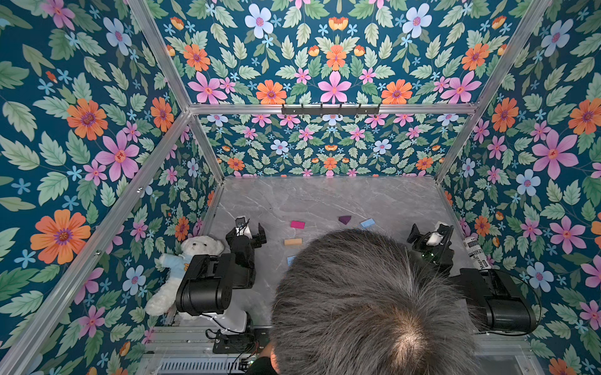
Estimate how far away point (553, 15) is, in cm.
66.5
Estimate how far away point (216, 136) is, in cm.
106.8
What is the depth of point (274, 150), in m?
1.130
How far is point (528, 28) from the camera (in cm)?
72.4
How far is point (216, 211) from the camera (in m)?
1.107
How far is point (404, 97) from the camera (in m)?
0.926
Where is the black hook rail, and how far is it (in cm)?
(321, 110), 92.5 cm
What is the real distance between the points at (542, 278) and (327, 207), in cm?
78.7
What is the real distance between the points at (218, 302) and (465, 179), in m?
1.107
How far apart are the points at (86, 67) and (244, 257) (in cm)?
63.5
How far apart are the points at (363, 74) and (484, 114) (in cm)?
53.3
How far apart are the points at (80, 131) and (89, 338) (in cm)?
51.0
